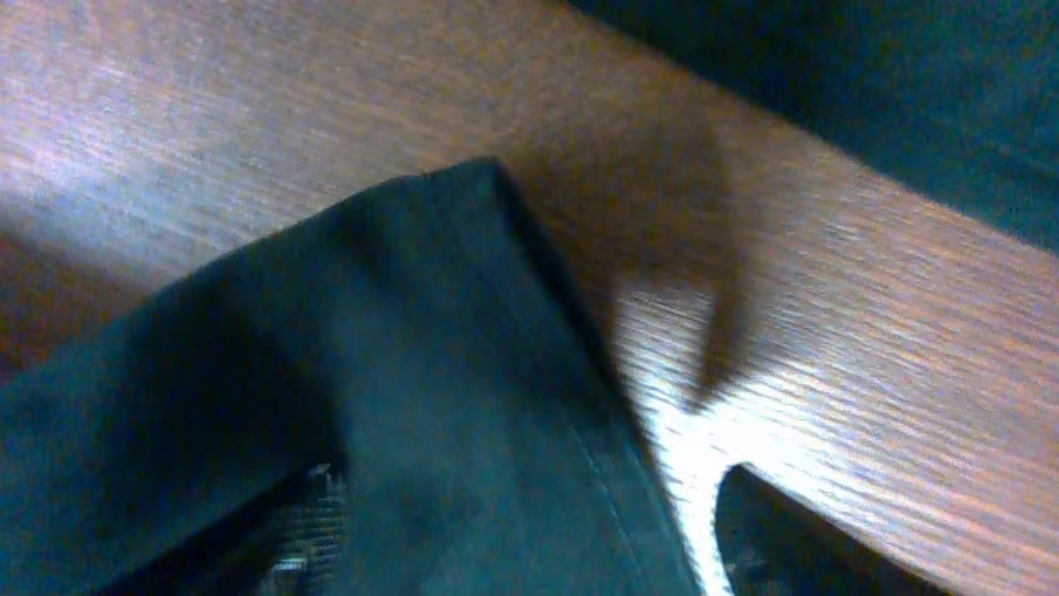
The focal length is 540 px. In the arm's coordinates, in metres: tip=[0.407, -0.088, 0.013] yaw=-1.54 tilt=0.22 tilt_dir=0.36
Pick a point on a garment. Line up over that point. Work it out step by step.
Garment: pixel (381, 346)
Spot straight below the gripper: (528, 457)
Gap right in the picture ≈ -0.028 m
Gap up in the picture ≈ 0.022 m
Picture right, in the arm's axes = (cos(yaw), sin(yaw)) = (cos(-1.54), sin(-1.54)) = (0.031, -1.000)
Picture up, in the arm's axes = (-sin(yaw), cos(yaw)) = (1.000, 0.031)
Move = gap right · picture right + gap up · picture up = -0.028 · (0.031, -1.000) + 0.022 · (1.000, 0.031) = (0.021, 0.029) m
New position = tip + move = (0.407, -0.088) + (0.021, 0.029) = (0.428, -0.059) m
Distance to move = √(0.021² + 0.029²) = 0.036 m
Lined up before moving (within 0.02 m)? 0.036 ≥ 0.02, so no
